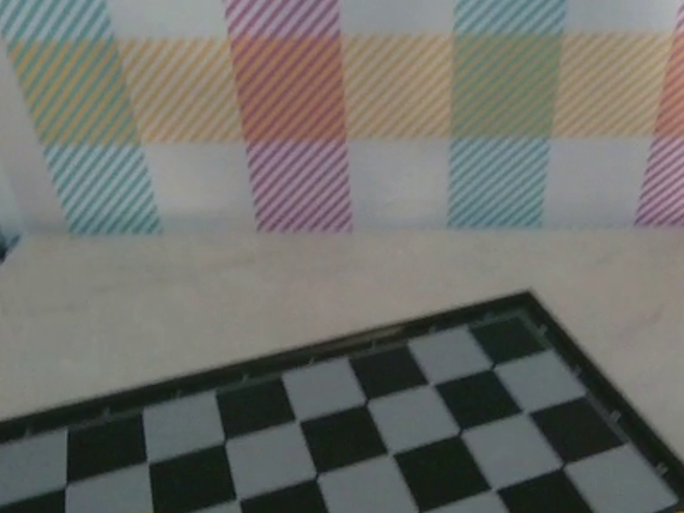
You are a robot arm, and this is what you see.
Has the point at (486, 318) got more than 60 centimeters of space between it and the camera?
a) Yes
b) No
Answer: b
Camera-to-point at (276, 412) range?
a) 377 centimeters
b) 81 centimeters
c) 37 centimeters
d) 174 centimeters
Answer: c
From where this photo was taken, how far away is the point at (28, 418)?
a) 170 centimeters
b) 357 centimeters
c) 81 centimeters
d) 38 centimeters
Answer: d
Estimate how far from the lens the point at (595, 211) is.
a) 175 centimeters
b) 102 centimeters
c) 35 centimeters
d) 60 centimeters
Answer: d
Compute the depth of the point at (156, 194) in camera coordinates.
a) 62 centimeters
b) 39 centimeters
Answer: a
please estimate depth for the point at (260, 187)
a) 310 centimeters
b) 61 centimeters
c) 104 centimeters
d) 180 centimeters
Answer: b
